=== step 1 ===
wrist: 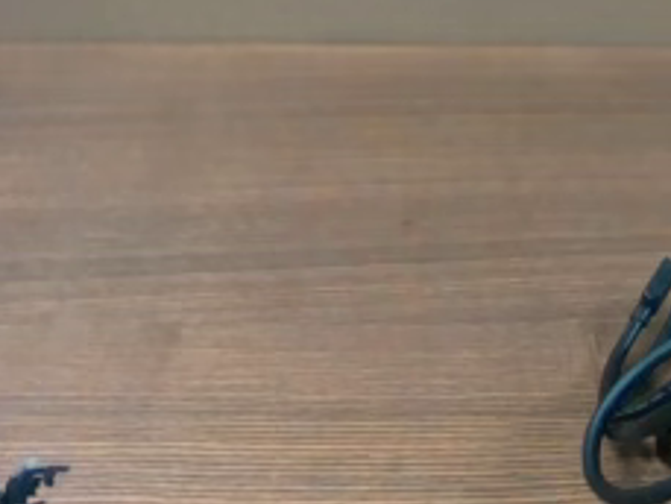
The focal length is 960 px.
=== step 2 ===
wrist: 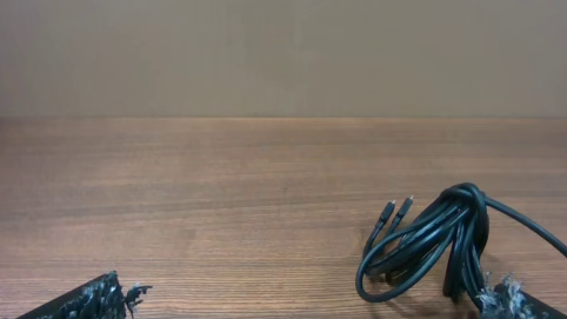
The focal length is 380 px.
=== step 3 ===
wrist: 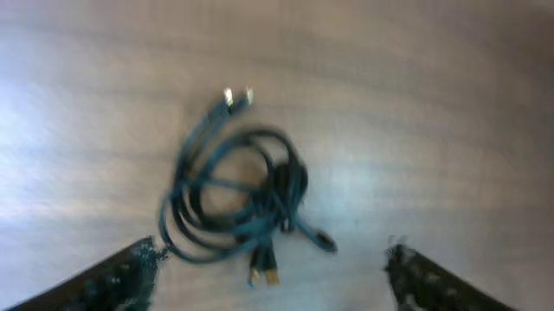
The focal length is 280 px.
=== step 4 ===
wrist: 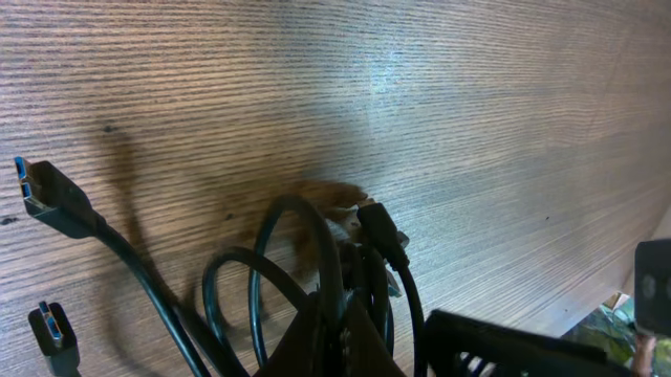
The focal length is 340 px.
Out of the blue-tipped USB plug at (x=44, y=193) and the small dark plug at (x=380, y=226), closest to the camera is the blue-tipped USB plug.
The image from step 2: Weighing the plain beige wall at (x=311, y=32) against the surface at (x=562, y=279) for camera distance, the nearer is the surface at (x=562, y=279).
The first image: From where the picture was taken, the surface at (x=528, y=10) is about 596 mm away.
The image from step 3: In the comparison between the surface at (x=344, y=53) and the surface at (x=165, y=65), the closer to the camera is the surface at (x=165, y=65).
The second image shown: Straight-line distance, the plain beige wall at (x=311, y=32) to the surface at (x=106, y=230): 380 mm.
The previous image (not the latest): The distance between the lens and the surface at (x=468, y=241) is 445 mm.
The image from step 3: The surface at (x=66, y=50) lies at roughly 217 mm from the camera.
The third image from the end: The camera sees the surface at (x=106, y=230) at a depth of 385 mm.
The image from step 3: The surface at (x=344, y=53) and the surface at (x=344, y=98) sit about 55 mm from each other.
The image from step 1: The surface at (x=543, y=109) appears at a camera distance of 531 mm.
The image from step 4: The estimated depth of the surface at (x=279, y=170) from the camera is 158 mm.
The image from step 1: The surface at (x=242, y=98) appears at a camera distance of 556 mm.
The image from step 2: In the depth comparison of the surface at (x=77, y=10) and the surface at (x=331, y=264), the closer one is the surface at (x=331, y=264).
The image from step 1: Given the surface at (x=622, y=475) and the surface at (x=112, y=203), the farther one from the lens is the surface at (x=112, y=203).
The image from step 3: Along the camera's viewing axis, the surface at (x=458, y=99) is 435 mm out.
